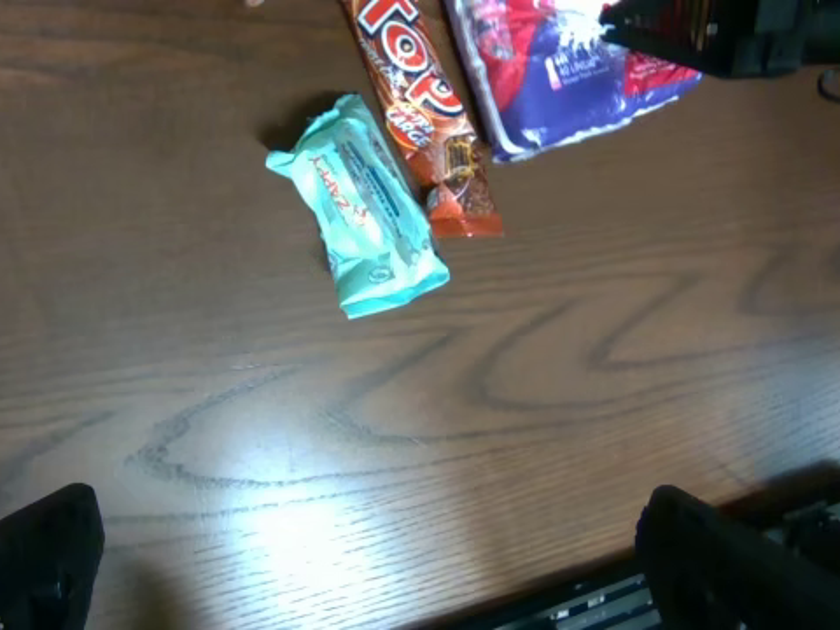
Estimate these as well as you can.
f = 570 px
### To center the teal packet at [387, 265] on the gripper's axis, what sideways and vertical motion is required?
1.1 cm to the right, then 4.1 cm down.

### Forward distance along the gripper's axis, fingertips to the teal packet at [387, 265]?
22.4 cm.

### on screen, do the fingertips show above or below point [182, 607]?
Above.

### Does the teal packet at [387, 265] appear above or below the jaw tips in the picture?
Above.

